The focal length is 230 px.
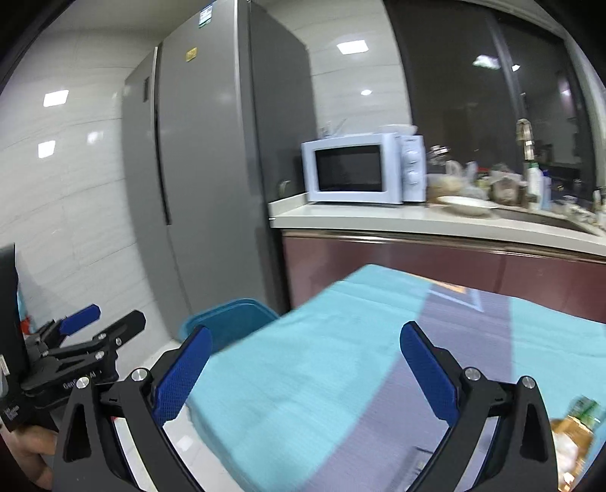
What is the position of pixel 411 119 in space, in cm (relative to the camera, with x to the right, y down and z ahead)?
(55.8, -74.6, 96.0)

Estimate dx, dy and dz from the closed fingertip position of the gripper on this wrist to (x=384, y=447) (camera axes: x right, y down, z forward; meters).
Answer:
(0.072, 0.133, 0.022)

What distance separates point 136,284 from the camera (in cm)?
120.3

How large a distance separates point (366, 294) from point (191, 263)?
0.88 metres

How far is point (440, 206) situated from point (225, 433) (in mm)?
890

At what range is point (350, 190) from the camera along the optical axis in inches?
31.27

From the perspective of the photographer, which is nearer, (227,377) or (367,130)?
(227,377)

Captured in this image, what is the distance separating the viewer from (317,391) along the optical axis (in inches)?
9.00

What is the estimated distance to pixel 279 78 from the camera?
798mm

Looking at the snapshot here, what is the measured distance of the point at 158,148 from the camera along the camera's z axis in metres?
0.83

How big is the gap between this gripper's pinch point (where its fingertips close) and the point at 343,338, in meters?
0.20

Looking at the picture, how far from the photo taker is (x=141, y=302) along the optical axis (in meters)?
1.25

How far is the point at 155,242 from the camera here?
107.6cm

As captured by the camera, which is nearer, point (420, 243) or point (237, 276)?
point (420, 243)

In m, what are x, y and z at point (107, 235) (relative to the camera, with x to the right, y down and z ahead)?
(-1.130, -0.146, 0.969)

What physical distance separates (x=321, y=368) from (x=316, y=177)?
0.73m

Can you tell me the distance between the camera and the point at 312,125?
1.11 m

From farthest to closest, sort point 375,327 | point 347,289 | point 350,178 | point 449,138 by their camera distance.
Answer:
point 449,138 → point 350,178 → point 347,289 → point 375,327

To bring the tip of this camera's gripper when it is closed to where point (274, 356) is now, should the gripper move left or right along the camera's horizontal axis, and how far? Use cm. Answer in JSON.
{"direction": "left", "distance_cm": 4.2}

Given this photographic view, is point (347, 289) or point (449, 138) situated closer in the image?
point (347, 289)

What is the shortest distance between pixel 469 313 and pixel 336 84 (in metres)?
1.29

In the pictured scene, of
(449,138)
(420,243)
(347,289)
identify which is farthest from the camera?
(449,138)

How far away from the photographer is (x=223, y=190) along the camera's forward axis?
77.5 cm

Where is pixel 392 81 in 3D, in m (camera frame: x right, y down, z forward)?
(0.468, -0.959, 0.897)

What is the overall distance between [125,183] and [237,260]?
3.103 feet

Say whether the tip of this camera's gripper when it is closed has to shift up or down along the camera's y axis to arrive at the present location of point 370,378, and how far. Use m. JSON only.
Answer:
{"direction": "down", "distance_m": 0.098}

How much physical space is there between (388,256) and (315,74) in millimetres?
1145
